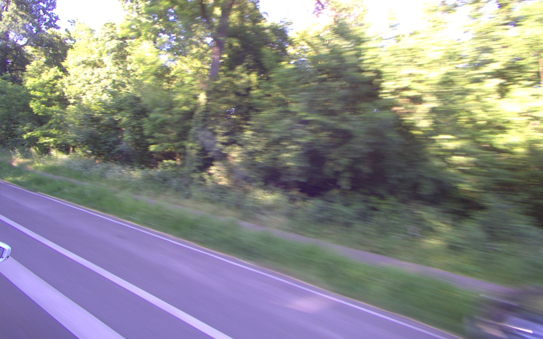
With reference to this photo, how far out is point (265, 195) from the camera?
10.9m

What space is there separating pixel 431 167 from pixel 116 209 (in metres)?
8.99

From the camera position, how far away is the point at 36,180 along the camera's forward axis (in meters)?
10.9

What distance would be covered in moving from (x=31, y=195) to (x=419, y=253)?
38.6 feet

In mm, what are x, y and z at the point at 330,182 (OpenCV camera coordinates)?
(2105, 183, 10186)

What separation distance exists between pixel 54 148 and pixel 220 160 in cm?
1712

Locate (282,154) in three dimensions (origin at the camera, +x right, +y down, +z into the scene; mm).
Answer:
(388, -841, 10612)

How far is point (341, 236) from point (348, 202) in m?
1.96

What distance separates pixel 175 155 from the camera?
17.0 meters

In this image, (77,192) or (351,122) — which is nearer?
(351,122)

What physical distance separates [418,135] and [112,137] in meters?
16.6

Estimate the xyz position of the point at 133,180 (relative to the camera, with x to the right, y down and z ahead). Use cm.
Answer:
(-699, 17, 1397)

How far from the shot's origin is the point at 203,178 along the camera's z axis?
13.3 m

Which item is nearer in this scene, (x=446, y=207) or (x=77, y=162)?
(x=446, y=207)

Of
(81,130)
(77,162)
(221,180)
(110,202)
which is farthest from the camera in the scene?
(77,162)

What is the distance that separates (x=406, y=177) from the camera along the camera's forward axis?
8599 millimetres

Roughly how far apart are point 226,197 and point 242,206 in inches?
38.6

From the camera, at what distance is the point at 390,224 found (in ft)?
28.4

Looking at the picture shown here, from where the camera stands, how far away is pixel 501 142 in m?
10.1

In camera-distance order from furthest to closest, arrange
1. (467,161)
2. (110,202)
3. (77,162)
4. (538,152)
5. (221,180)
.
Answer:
(77,162), (221,180), (538,152), (467,161), (110,202)

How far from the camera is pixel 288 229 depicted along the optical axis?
28.8 ft

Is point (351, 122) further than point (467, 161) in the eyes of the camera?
No

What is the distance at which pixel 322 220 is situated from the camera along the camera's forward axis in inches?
344
